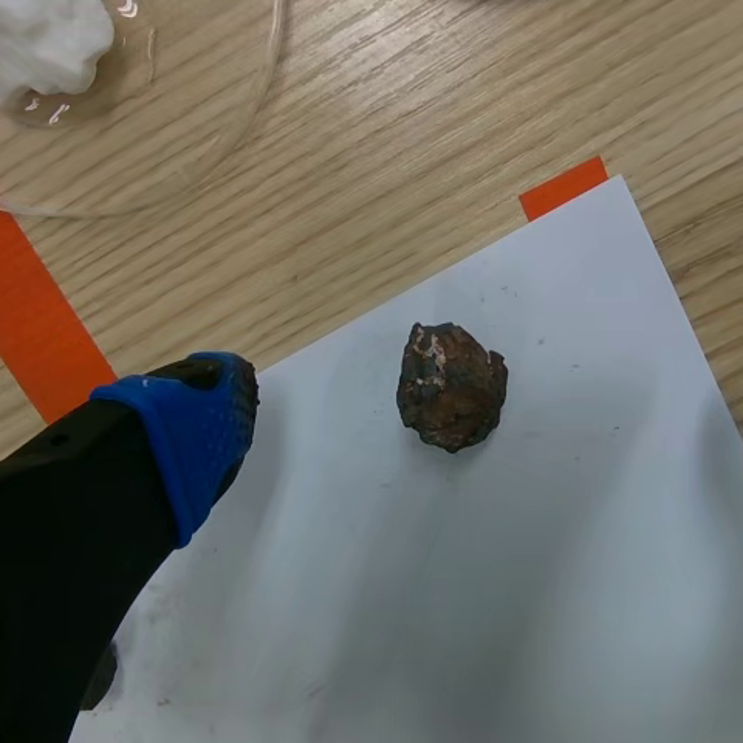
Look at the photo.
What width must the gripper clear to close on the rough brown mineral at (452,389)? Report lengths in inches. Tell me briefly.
Probably around 0.8 inches.

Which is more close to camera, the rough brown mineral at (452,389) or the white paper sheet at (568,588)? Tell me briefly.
Closer: the rough brown mineral

